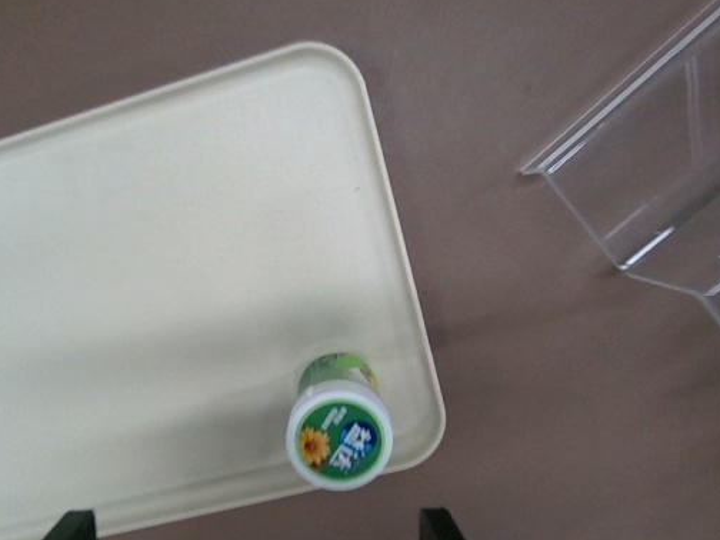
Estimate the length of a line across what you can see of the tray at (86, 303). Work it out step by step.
True size ≈ 27.4 cm
Opposite edges: (75, 116), (174, 519)
Size in pixels = √((174 - 75)² + (519 - 116)²) = 415 px
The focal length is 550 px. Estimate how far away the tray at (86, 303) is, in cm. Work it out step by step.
Depth = focal length · true size / size in pixels = 550 · 27.4 / 415 = 36.3 cm
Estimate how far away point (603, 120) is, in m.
0.320
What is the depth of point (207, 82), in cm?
32.9
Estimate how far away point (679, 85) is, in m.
0.313
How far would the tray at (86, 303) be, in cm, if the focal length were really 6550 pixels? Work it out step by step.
Depth = focal length · true size / size in pixels = 6550 · 27.4 / 415 = 432.5 cm
